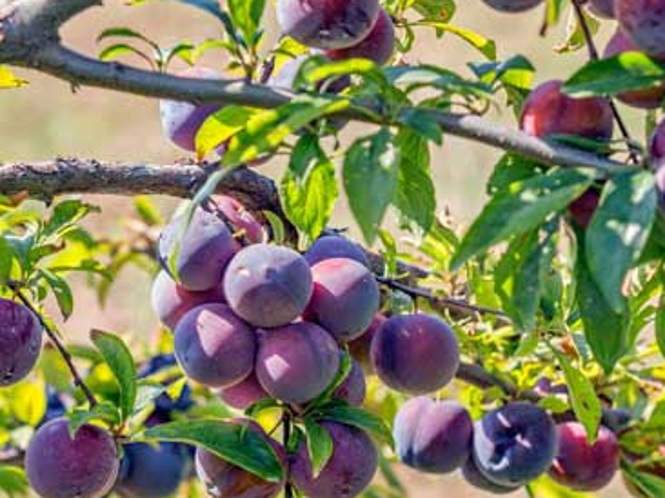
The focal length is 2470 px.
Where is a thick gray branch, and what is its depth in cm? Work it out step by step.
Location: (273, 99)
Edges: (22, 60), (622, 164)
Span in pixels = sqrt((622 - 22)^2 + (164 - 60)^2) = 609 px
Actual span: about 25.2 cm
Distance = focal length * actual span / span in pixels = 2470 * 25.2 / 609 = 102.2 cm
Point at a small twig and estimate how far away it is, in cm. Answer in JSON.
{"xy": [24, 302], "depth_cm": 113.6}
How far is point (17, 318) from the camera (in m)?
1.122
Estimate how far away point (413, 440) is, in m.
1.275
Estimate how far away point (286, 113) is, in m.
1.003
